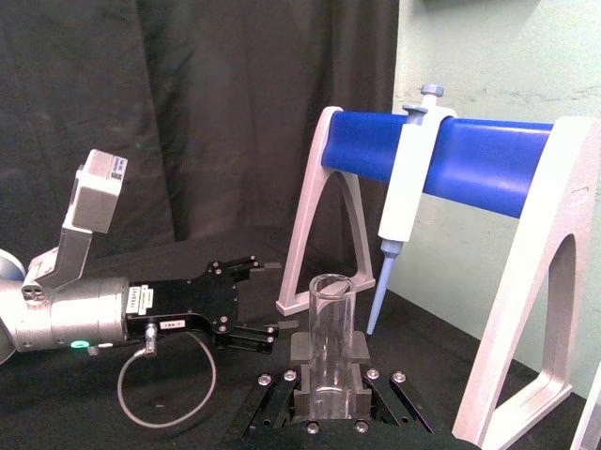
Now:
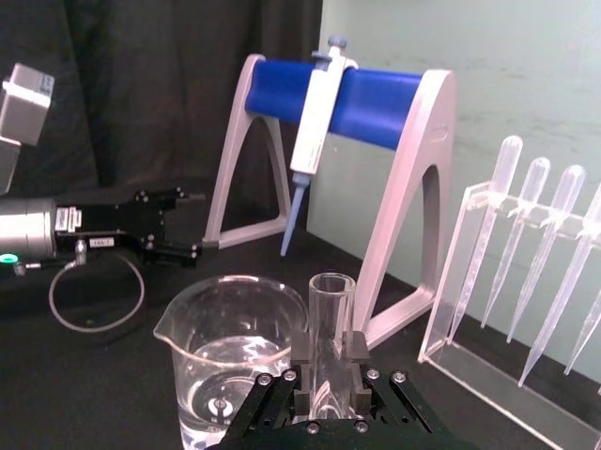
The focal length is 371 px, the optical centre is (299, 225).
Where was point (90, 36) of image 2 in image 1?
[169, 98]
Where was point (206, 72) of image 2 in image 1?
[277, 122]
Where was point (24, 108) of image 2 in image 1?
[95, 197]
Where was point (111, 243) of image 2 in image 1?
[182, 324]
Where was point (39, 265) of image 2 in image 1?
[111, 345]
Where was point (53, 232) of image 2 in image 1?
[124, 315]
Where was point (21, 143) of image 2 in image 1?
[92, 232]
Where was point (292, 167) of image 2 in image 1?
[381, 234]
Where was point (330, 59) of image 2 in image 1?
[425, 111]
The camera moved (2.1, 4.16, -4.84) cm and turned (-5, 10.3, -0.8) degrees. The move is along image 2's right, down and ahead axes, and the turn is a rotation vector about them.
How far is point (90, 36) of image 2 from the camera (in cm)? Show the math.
In image 1: (169, 98)
Lens distortion: small
Without the rotation = (169, 98) rotated by (5, -10.3, 0.8) degrees = (84, 45)
Shift in y = 45 - 36 = 9 px, too small to triangulate
Estimated depth ~ 64.7 cm
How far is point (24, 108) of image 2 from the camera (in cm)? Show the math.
In image 1: (95, 197)
Lens distortion: small
Without the rotation = (95, 197) rotated by (5, -10.3, 0.8) degrees = (-5, 154)
Shift in y = 154 - 108 = 46 px
Pixels from centre = 154 - 225 = -71 px
Depth = (focal length * move down - pixels from centre * move ahead) / shift = (371 * 4.16 - (-71) * (-4.84)) / 46 = (1543.36 - 343.64) / 46 = 1199.72 / 46 = 26.1 cm
